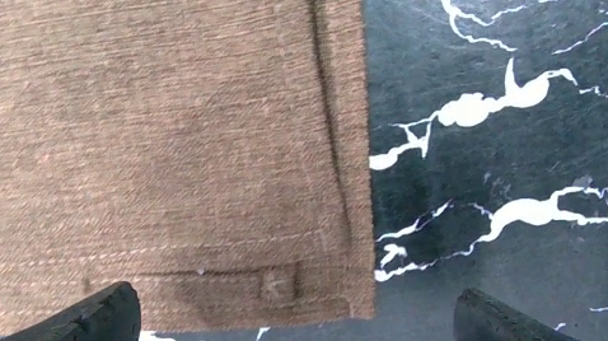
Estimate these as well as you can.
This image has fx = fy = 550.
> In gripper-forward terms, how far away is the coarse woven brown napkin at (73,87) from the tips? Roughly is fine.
Roughly 43 millimeters
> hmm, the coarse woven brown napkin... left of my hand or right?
Left
